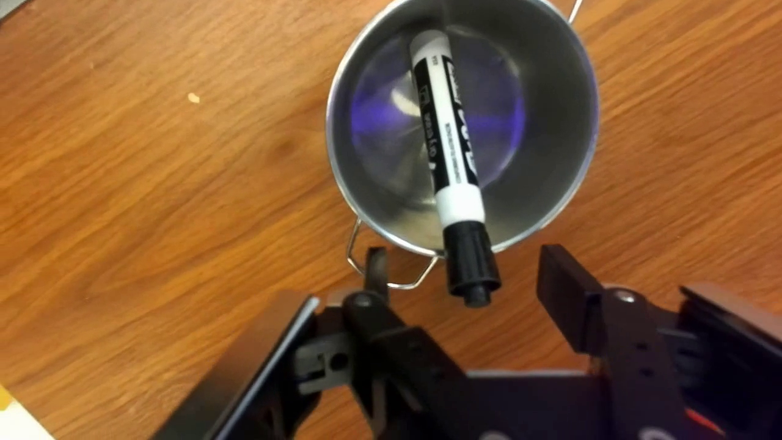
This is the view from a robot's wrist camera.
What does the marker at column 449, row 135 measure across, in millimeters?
About 16 mm.

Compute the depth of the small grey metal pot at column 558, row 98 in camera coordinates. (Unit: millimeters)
About 176 mm.

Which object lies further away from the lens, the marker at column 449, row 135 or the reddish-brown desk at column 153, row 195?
The reddish-brown desk.

